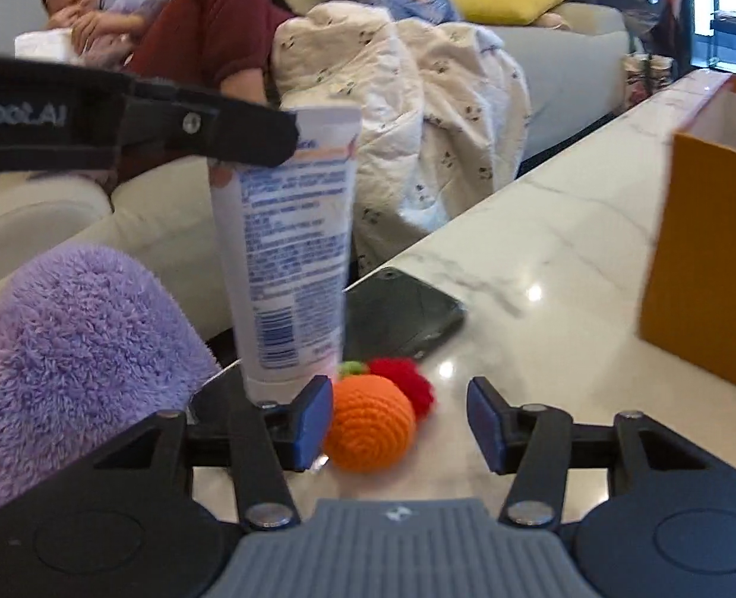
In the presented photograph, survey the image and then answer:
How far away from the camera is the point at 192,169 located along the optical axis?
703mm

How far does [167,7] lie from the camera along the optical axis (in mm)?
686

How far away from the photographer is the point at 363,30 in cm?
74.6

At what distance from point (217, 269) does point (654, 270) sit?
0.64 metres

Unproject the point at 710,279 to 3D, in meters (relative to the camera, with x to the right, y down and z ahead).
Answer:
(0.159, -0.008, 0.163)

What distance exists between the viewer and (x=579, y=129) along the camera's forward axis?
1.17 m

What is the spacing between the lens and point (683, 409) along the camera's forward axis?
17.5cm

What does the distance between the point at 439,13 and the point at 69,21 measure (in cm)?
107.4

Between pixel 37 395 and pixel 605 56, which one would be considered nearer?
pixel 37 395

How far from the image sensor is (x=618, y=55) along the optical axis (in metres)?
1.18

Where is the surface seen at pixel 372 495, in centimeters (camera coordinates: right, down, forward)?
(0.1, 8.9, 18.9)

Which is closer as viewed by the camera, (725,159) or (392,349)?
(725,159)

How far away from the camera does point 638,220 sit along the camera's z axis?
0.994 ft

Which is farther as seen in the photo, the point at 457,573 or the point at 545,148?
the point at 545,148

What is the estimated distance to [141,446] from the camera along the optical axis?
0.08 m

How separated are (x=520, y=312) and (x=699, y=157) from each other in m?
0.14

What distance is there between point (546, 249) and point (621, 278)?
0.06m

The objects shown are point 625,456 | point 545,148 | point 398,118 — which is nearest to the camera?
point 625,456

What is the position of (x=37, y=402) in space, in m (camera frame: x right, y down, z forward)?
(-0.149, 0.048, 0.155)

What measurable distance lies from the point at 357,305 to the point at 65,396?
0.601 ft

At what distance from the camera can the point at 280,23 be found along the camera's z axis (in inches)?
33.25

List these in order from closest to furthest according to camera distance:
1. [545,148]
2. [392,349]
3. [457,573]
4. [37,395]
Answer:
[457,573] → [37,395] → [392,349] → [545,148]

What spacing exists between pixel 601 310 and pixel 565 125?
107.9 centimetres
